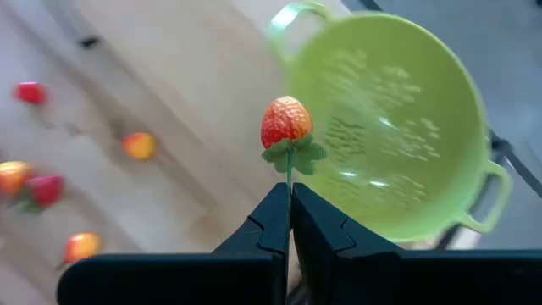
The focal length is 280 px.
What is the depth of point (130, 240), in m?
0.32
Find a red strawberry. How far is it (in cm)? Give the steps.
Position in the image: (46, 186)
Opposite edges: (45, 176), (45, 207)
Span in the image = 207 − 176 = 31 px
Real span ≈ 3.3 cm
Depth = focal length × real span / span in the image = 280 × 3.3 / 31 = 29.8 cm
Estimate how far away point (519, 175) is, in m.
1.62
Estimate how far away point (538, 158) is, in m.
1.67
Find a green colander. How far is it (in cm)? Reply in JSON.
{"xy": [381, 84], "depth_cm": 23.5}
